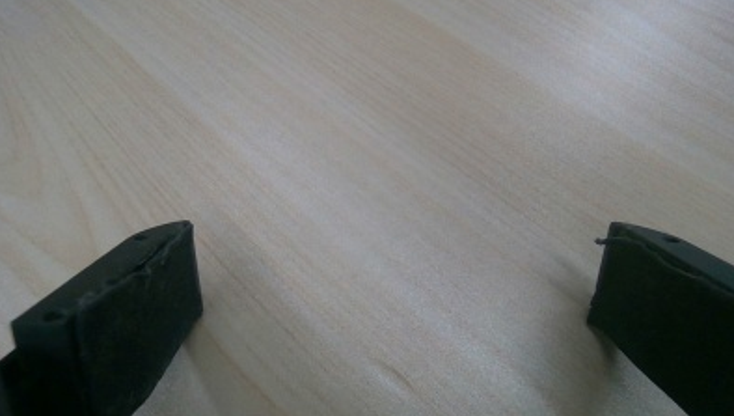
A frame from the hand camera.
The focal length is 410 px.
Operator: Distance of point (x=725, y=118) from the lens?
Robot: 12.5 cm
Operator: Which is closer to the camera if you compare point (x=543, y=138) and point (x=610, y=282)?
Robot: point (x=610, y=282)
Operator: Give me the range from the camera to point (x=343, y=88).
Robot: 12.6 cm
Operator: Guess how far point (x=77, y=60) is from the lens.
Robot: 12.9 cm
